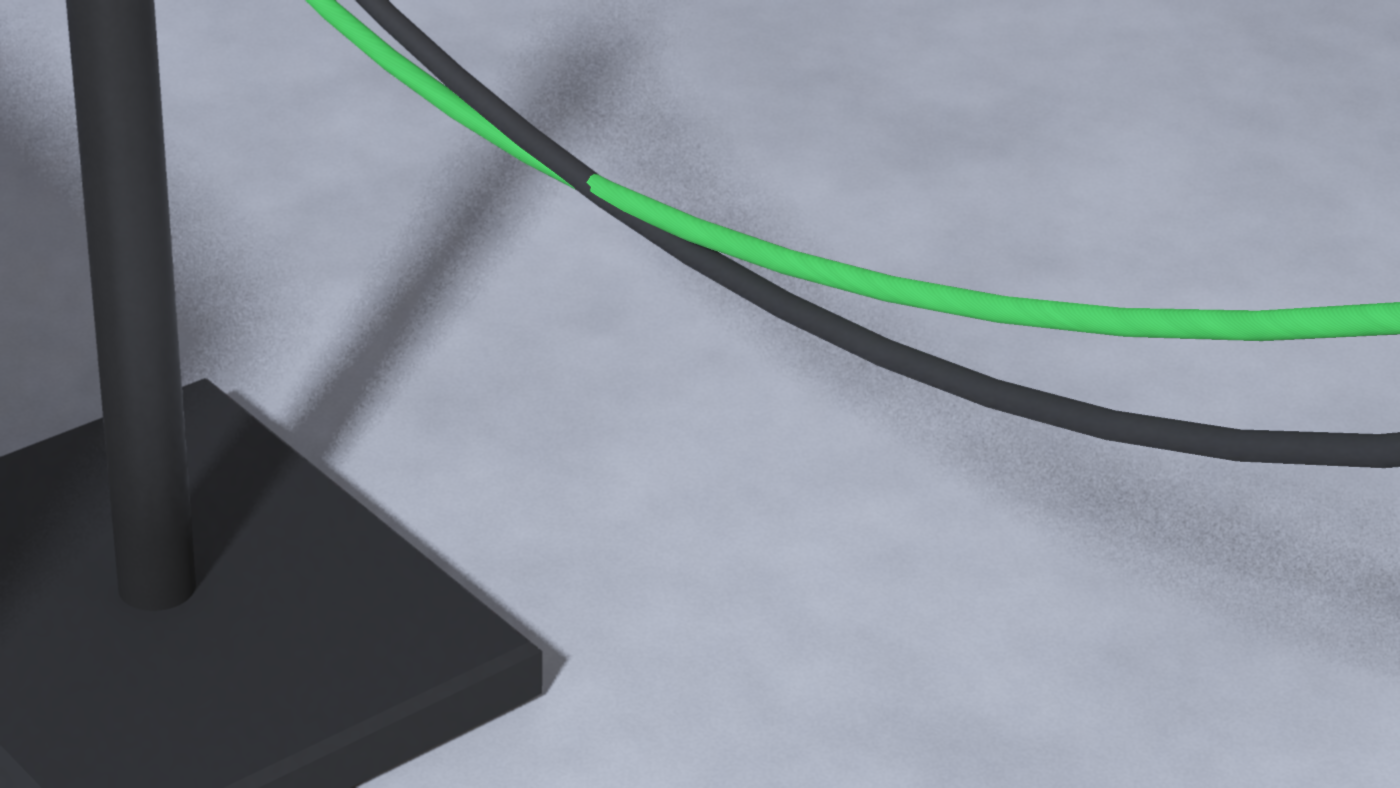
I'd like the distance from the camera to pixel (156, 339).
56.1 cm

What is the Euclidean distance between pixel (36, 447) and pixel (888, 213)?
24.1 cm

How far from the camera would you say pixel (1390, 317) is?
31.5 cm

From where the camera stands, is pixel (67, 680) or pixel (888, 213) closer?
pixel (67, 680)

